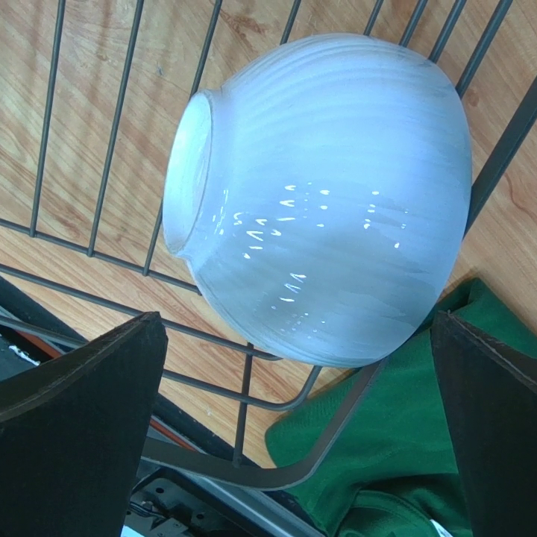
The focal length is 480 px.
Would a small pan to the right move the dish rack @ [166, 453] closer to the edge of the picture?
yes
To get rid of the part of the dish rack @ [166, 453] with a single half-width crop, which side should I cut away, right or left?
left
